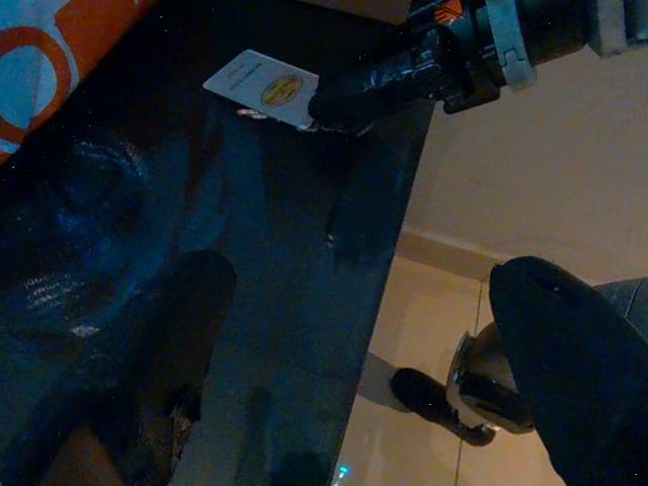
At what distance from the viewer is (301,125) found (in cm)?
26.3

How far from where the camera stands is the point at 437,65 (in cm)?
18.8

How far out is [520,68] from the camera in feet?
0.604

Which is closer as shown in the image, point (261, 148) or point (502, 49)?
point (502, 49)

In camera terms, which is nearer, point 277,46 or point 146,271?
point 146,271

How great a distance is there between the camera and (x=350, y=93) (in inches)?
8.96

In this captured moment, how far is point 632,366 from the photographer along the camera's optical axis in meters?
0.063

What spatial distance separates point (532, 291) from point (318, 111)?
0.192 metres

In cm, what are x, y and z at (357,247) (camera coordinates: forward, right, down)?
(22.8, 1.7, 0.3)

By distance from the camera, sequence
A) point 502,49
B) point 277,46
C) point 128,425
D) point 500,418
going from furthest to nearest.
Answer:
point 500,418
point 277,46
point 502,49
point 128,425

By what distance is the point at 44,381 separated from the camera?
0.189m

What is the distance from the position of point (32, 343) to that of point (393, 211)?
0.197 metres

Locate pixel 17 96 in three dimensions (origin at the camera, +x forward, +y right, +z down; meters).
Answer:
(0.220, -0.166, -0.078)

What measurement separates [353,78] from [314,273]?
0.109 meters

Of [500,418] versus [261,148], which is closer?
[261,148]

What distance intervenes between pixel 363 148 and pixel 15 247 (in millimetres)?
204

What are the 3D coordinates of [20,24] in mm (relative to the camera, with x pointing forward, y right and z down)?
(210, -156, -111)

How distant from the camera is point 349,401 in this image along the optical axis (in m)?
0.192

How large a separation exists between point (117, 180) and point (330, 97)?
13.5 centimetres

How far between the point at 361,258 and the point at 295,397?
7.9cm

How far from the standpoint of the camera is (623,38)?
0.557 ft

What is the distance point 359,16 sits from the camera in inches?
13.07

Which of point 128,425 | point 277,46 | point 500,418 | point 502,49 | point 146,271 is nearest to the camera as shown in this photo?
point 128,425
